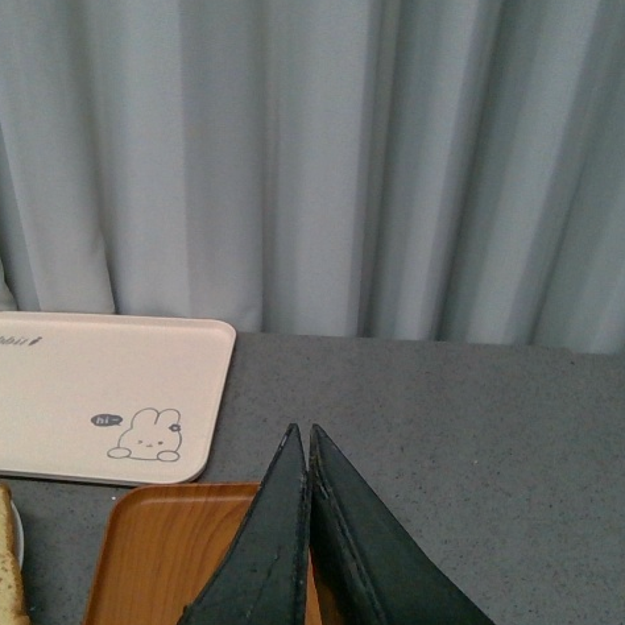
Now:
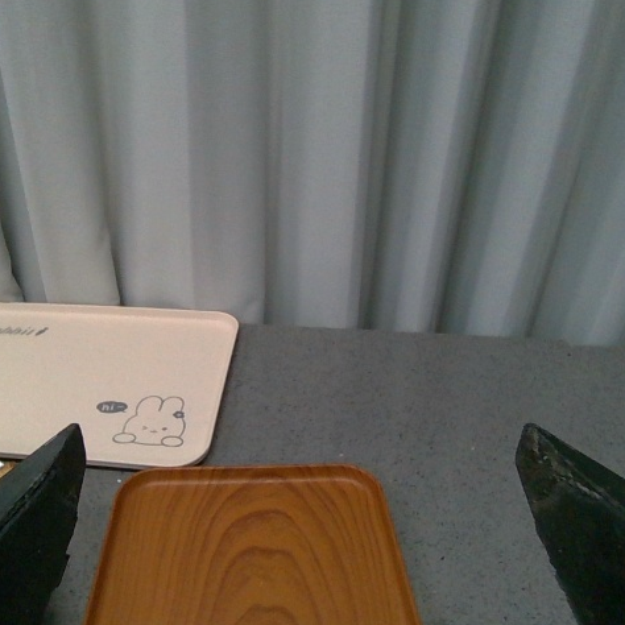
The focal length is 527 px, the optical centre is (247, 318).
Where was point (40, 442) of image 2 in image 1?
[32, 458]
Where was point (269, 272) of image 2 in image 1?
[267, 279]
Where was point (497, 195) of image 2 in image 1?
[499, 201]
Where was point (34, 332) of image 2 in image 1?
[28, 342]
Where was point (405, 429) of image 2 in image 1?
[406, 441]
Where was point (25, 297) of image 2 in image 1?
[19, 306]
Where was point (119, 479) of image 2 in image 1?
[113, 496]
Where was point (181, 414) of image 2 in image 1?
[177, 427]
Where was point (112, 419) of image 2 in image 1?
[107, 433]
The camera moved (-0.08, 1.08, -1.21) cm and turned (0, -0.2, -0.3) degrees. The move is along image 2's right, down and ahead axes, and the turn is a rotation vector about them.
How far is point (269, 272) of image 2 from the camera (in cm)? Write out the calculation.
Same point in image 1: (267, 279)
Lens distortion: small
Corrected for the turn = (267, 279) rotated by (0, 0.2, 0.3) degrees = (269, 279)
Disparity in y = 279 - 272 = 7 px, too small to triangulate
Depth ≈ 68.6 cm
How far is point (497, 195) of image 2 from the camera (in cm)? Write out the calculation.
Same point in image 1: (499, 201)
Lens distortion: small
Corrected for the turn = (499, 201) rotated by (0, 0.2, 0.3) degrees = (502, 202)
Disparity in y = 202 - 195 = 7 px, too small to triangulate
Depth ≈ 60.9 cm
